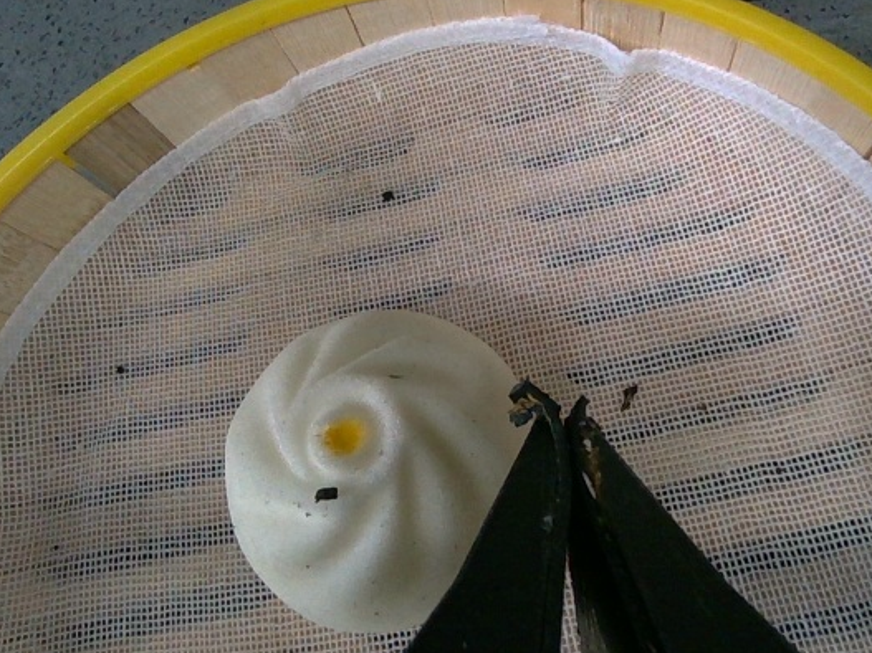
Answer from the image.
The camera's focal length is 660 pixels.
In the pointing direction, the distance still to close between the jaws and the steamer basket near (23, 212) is 4.8 centimeters.
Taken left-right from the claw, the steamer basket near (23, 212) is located 10.5 centimeters left.
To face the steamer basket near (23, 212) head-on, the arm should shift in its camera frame up.
